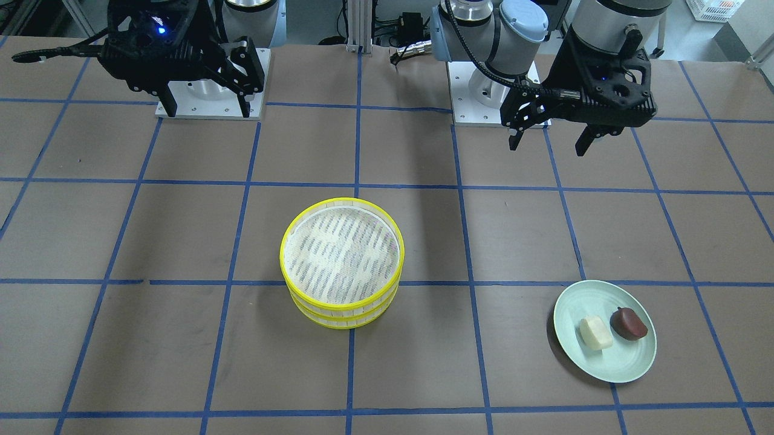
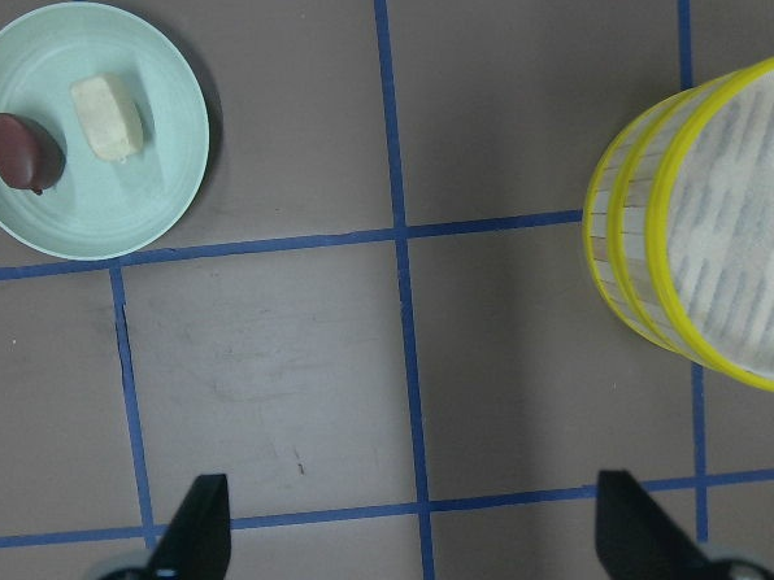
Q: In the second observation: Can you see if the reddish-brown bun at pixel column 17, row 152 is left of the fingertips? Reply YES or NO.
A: YES
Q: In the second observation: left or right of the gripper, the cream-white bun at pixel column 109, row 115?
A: Easy: left.
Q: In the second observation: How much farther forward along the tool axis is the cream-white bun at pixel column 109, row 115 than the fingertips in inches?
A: That'd be 12.0 in.
